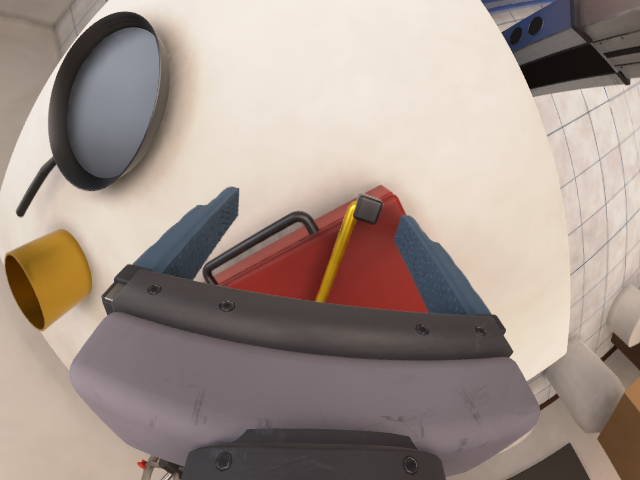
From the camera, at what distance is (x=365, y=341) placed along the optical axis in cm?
6.8

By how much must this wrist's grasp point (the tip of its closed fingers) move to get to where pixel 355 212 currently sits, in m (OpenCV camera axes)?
(0.028, -0.001, -0.004)

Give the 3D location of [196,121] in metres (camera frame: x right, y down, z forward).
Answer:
(-0.151, -0.144, 0.280)

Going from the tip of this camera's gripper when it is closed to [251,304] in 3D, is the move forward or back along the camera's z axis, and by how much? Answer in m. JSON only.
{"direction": "back", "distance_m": 0.134}

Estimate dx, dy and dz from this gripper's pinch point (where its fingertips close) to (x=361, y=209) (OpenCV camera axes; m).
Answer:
(0.032, -0.003, -0.006)

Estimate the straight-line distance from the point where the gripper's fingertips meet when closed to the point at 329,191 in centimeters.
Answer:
10.1

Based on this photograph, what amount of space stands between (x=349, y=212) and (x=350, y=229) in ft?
0.045

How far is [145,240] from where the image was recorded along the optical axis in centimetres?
33.4

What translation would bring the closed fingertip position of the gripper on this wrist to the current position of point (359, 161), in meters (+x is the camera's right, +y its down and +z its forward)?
(0.045, -0.068, 0.081)

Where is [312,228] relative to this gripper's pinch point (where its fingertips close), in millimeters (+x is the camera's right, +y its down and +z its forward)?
(-6, 10, 21)

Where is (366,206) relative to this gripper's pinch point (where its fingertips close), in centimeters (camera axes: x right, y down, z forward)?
(3.6, -0.5, -0.7)

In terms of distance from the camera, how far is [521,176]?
0.277 m

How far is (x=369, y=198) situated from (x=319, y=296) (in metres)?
0.096

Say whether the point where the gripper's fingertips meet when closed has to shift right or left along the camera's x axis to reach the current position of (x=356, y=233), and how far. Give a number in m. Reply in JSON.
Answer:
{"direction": "right", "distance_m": 0.033}

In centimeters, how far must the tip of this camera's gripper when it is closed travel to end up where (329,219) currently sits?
6.4

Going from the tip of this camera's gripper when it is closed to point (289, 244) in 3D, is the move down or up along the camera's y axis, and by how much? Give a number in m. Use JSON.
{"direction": "down", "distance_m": 0.025}

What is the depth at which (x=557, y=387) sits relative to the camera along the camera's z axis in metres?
1.192

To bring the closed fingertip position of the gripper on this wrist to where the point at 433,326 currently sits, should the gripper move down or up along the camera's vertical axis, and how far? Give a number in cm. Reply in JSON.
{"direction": "down", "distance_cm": 4.8}

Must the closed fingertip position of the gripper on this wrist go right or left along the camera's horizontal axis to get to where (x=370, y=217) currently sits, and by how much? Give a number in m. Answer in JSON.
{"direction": "right", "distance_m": 0.039}
